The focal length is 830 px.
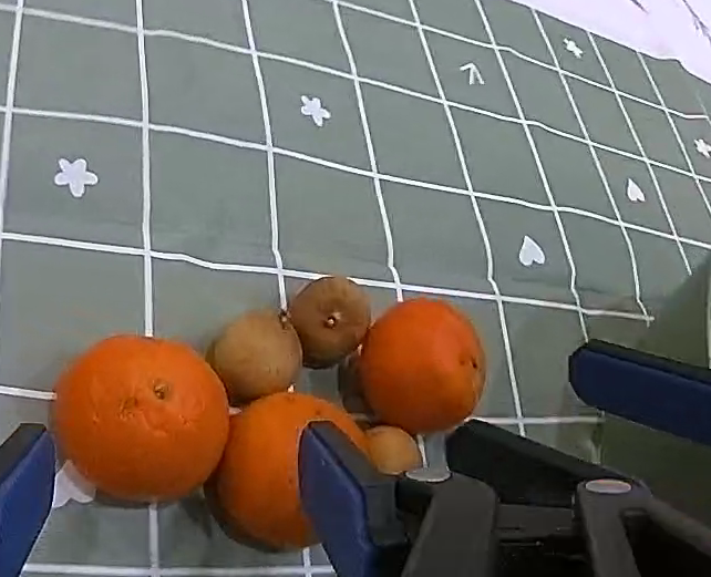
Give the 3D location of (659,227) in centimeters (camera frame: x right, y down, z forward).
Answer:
(16.1, -3.0, 41.4)

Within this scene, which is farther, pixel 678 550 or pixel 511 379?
pixel 511 379

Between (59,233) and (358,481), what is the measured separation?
0.532 feet

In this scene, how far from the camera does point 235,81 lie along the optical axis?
0.31m

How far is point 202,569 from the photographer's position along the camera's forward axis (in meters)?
0.22

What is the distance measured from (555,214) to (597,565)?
30.2cm

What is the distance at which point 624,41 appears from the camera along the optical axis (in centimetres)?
50.1

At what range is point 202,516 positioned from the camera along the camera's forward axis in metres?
0.23

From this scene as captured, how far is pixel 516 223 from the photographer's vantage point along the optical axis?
35.2 centimetres

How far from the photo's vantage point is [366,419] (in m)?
0.27

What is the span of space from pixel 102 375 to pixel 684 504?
0.18 meters

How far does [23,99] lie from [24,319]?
8.2 cm

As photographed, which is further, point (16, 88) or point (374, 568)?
point (16, 88)

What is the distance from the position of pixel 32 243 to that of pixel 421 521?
173 millimetres

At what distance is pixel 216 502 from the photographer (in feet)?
0.76

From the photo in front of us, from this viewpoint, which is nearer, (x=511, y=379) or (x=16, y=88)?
(x=16, y=88)

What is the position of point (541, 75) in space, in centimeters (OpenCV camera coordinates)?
(10.2, -11.0, 42.3)

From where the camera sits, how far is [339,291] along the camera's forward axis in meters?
0.26

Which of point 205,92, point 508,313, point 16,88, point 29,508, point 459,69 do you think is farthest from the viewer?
point 459,69

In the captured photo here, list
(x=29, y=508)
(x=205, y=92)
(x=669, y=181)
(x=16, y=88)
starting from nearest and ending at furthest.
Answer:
1. (x=29, y=508)
2. (x=16, y=88)
3. (x=205, y=92)
4. (x=669, y=181)

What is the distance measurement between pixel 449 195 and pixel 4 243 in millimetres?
182

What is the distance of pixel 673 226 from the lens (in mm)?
422

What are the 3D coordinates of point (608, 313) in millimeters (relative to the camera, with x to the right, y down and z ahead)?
(114, 12, 358)
